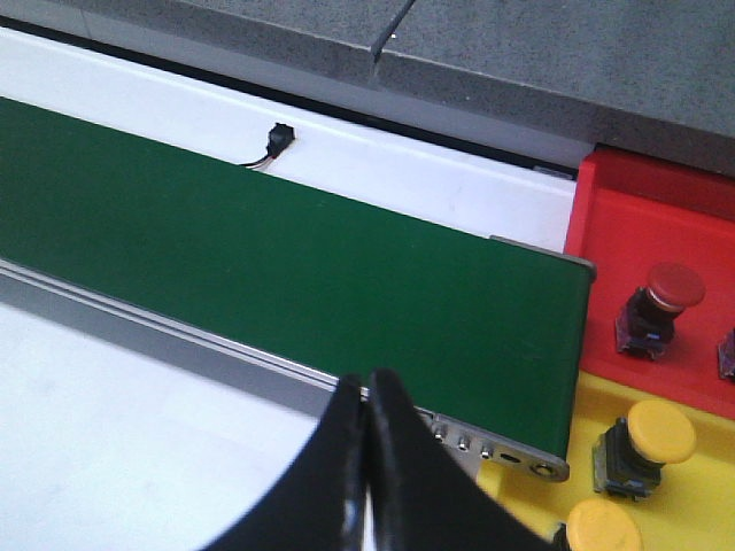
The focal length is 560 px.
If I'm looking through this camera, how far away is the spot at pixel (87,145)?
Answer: It's 47.6 cm away.
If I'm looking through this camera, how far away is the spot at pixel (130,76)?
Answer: It's 65.3 cm away.
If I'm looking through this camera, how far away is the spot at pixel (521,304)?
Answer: It's 39.0 cm away.
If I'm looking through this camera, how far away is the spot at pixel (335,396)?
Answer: It's 10.3 cm away.
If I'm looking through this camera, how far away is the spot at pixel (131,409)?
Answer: It's 40.6 cm away.
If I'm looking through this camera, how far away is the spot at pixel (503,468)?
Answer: It's 35.7 cm away.
